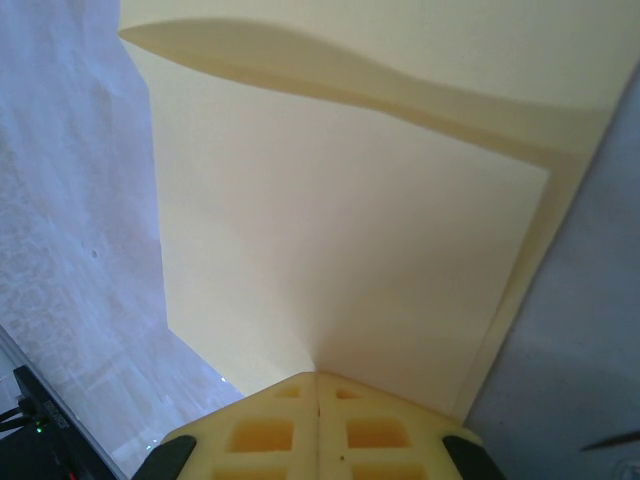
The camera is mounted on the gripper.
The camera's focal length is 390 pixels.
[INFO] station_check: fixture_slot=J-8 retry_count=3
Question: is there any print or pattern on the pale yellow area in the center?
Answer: No, it looks plain, with only soft shadows across it.

Question: Estimate how far the sheet at column 350, row 230 sits to the left or right of the gripper tips. Reply in plain English.
Answer: Probably 0.5 cm to the right.

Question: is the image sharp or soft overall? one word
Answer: Soft

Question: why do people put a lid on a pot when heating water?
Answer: The lid traps heat and steam, so the water boils sooner.

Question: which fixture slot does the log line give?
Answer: The fixture slot is J-8.

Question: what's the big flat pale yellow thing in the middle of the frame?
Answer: Pale yellow paper

Question: Estimate the vertical offset, in the end effector's frame, from the end-effector axis to the sheet at column 350, row 230. Reply in plain English.
Answer: Estimate: 4.4 cm up.

